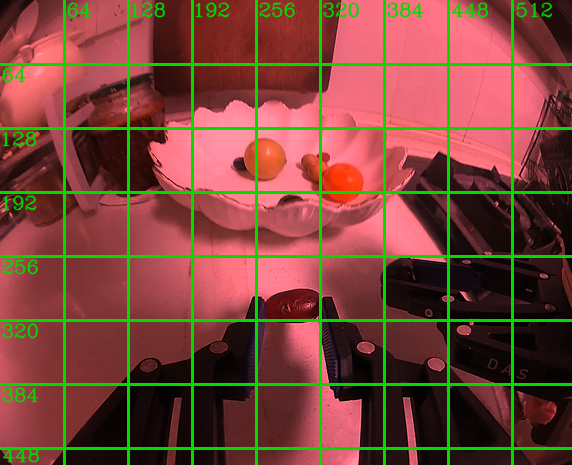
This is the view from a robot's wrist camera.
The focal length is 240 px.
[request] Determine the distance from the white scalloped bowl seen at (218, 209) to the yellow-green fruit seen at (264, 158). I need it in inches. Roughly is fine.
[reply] Roughly 5 inches
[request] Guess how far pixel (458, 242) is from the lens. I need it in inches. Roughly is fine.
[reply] Roughly 9 inches
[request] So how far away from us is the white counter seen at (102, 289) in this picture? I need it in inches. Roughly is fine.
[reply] Roughly 6 inches
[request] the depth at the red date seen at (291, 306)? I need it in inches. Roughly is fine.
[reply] Roughly 5 inches
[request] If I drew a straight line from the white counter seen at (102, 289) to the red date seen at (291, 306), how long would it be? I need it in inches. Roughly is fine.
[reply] Roughly 7 inches
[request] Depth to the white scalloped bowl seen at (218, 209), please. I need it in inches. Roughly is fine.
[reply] Roughly 6 inches
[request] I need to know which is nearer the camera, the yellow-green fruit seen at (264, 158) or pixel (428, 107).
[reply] The yellow-green fruit seen at (264, 158)
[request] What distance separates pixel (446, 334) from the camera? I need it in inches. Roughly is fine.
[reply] Roughly 3 inches
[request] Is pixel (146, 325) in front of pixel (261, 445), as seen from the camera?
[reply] Nope
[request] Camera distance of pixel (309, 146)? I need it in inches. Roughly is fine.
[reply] Roughly 14 inches
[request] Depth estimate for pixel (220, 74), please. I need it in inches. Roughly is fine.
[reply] Roughly 11 inches
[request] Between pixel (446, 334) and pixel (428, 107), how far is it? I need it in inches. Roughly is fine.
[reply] Roughly 19 inches
